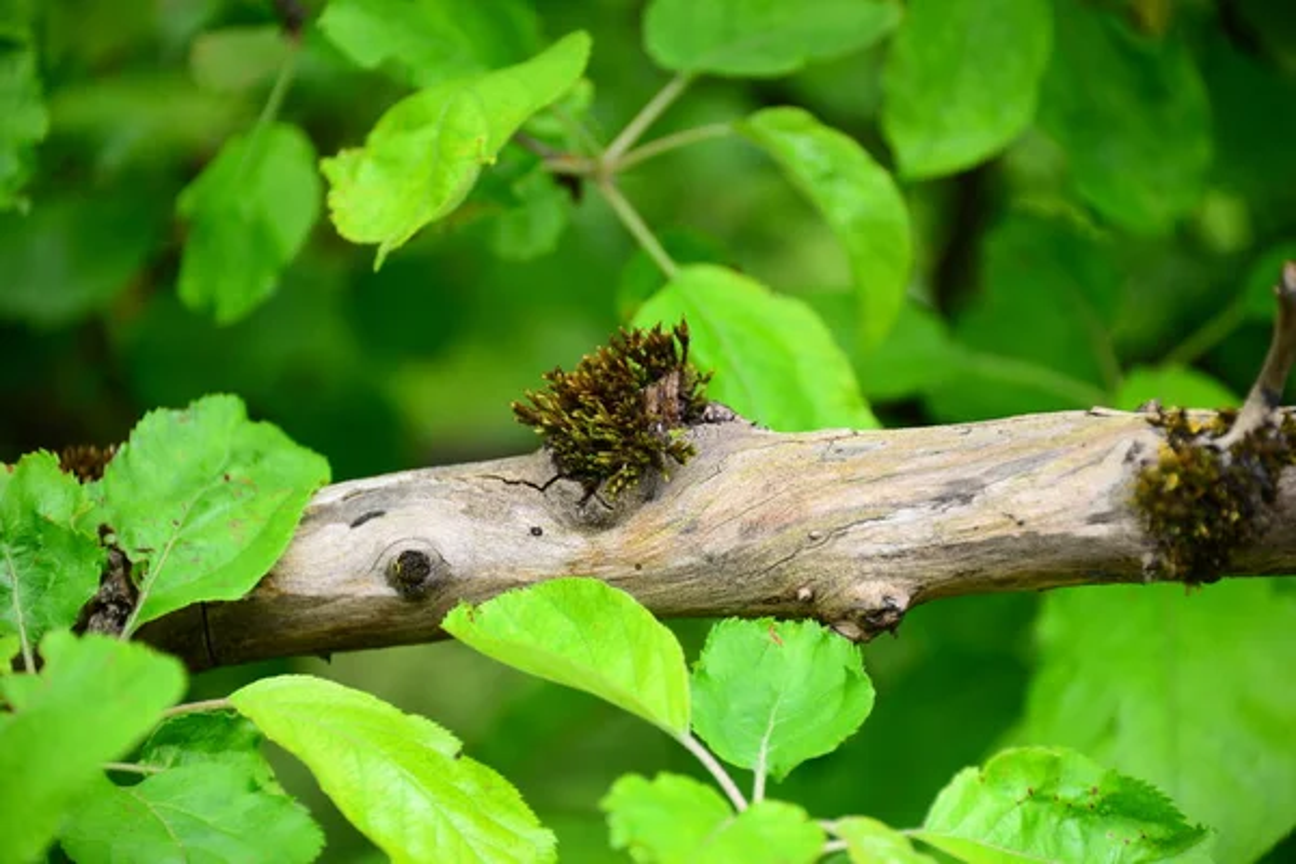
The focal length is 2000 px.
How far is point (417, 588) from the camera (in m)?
0.322
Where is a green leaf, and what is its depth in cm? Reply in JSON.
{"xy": [441, 145], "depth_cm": 34.8}
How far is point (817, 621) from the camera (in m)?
0.311
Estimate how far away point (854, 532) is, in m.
0.309
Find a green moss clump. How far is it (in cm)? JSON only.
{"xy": [621, 409], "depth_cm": 32.3}
